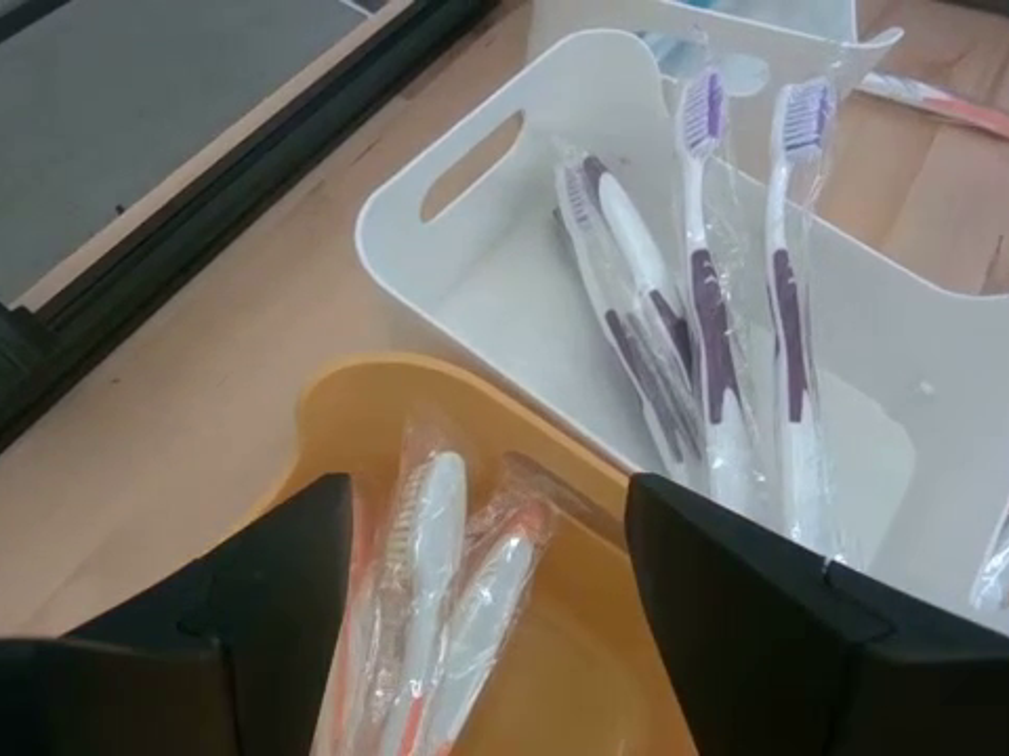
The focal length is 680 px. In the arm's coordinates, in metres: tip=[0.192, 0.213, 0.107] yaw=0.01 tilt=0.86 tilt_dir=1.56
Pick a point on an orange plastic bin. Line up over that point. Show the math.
Orange plastic bin: at (341, 410)
Where the gripper would land: (474, 595)
Offset right in the image ≈ -0.035 m
Offset up in the image ≈ 0.043 m
Image right, in the arm's axes = (cos(yaw), sin(yaw)) = (cos(0.01), sin(0.01)) = (1.000, 0.010)
Image up, in the arm's axes = (-sin(yaw), cos(yaw)) = (-0.010, 1.000)
Move = offset right × image right + offset up × image up = -0.035 × (1.000, 0.010) + 0.043 × (-0.010, 1.000) = (-0.035, 0.043) m
Goal = tip + move = (0.192, 0.213) + (-0.035, 0.043) = (0.157, 0.256) m
Distance to move = √((-0.035)² + 0.043²) = 0.055 m
Lined up to begin with (within 0.02 m)? 0.055 ≥ 0.02, so no
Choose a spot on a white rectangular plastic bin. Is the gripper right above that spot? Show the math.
White rectangular plastic bin: at (940, 334)
Where the gripper would land: (474, 595)
Offset right in the image ≈ 0.161 m
Offset up in the image ≈ 0.089 m
Image right, in the arm's axes = (cos(yaw), sin(yaw)) = (cos(0.01), sin(0.01)) = (1.000, 0.010)
Image up, in the arm's axes = (-sin(yaw), cos(yaw)) = (-0.010, 1.000)
Move = offset right × image right + offset up × image up = 0.161 × (1.000, 0.010) + 0.089 × (-0.010, 1.000) = (0.160, 0.091) m
Goal = tip + move = (0.192, 0.213) + (0.160, 0.091) = (0.352, 0.304) m
Distance to move = √(0.160² + 0.091²) = 0.184 m
Lined up (within 0.02 m)? 0.184 ≥ 0.02, so no
